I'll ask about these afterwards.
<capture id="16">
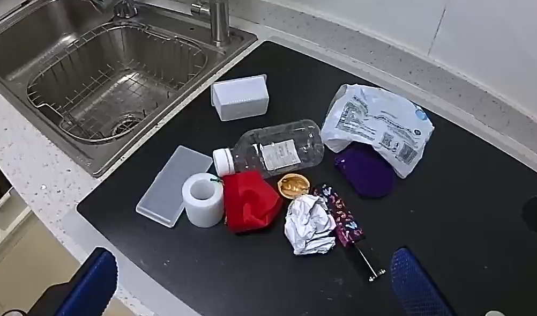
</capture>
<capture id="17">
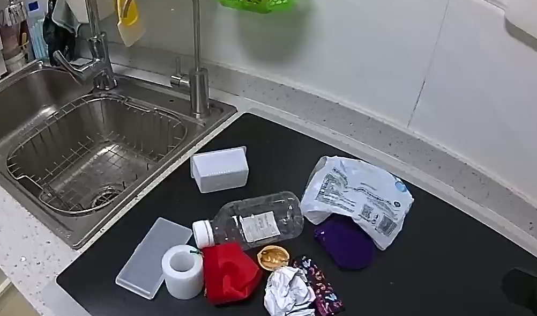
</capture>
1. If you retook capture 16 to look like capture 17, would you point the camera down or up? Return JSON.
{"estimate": "up"}
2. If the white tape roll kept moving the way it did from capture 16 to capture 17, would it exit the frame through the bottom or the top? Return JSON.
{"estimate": "the bottom"}
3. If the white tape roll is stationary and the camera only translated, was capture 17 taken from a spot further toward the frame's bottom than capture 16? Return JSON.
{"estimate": "no"}
